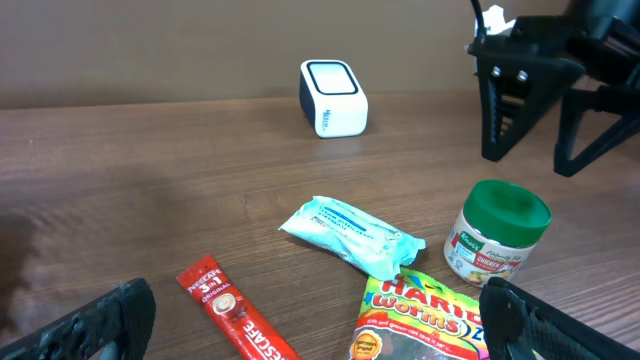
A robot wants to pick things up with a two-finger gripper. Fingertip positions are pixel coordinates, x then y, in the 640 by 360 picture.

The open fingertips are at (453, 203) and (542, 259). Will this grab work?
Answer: Yes

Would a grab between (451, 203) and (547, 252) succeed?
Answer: Yes

